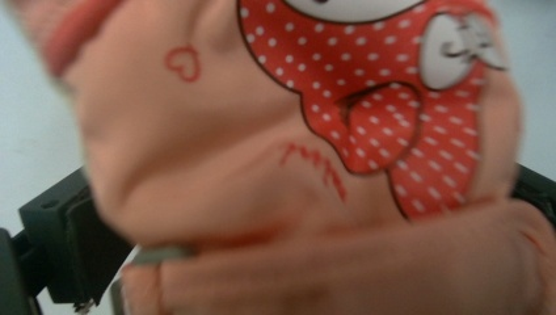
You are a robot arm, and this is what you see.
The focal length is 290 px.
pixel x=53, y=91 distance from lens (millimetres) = 129
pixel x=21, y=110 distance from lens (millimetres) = 127
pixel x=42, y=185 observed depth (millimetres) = 123
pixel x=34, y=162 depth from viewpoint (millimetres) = 124
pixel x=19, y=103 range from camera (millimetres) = 128
